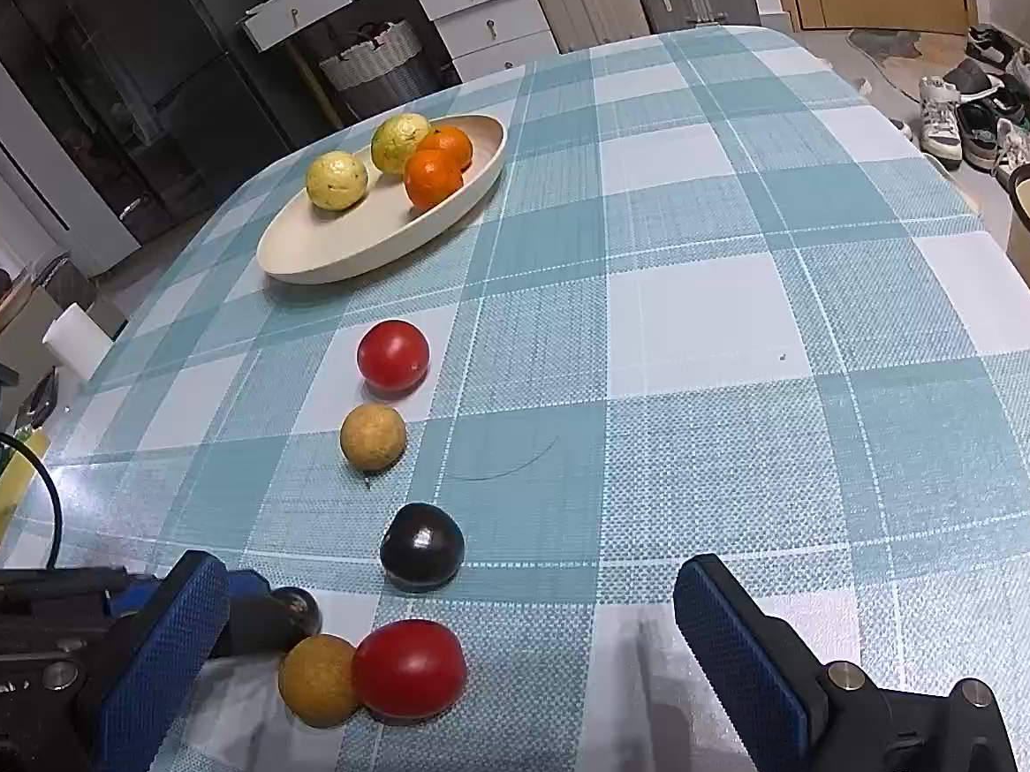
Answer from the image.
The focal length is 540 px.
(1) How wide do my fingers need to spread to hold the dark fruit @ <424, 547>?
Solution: I'd estimate 1.0 inches.
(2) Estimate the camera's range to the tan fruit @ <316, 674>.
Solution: The depth is 5.6 inches.
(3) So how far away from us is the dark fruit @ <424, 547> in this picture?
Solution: It's about 6.4 inches away.
